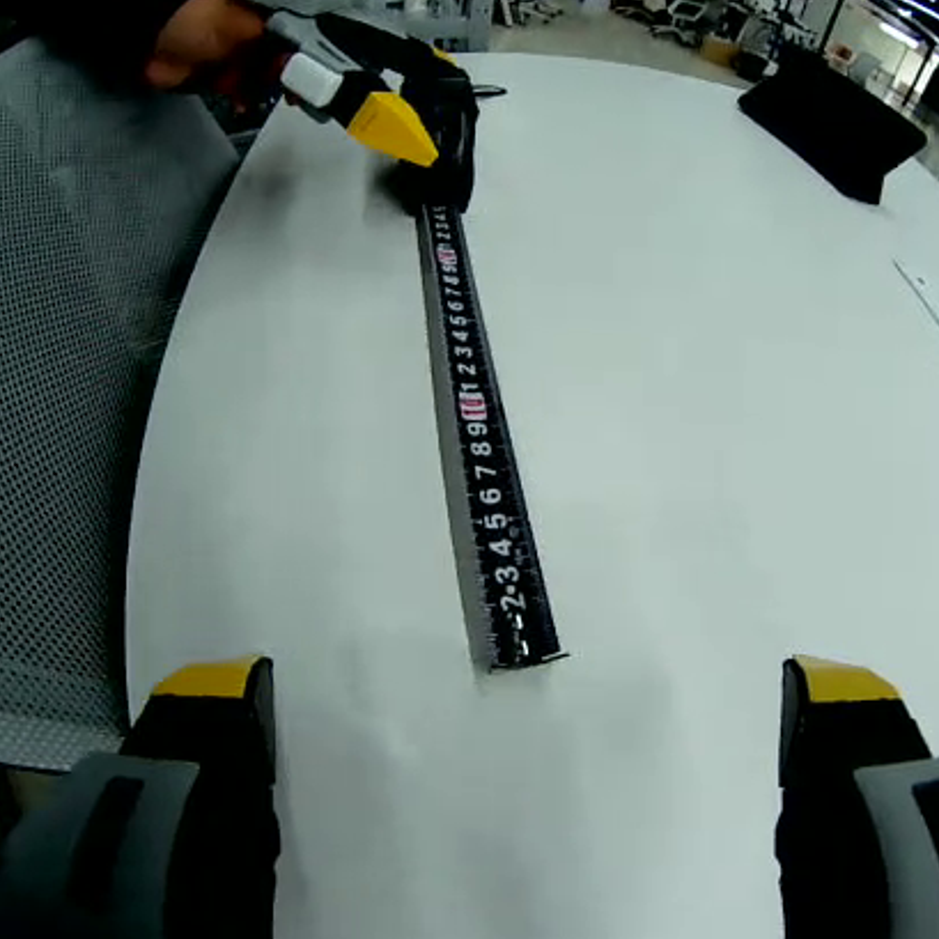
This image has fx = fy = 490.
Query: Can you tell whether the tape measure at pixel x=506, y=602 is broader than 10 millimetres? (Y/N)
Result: Y
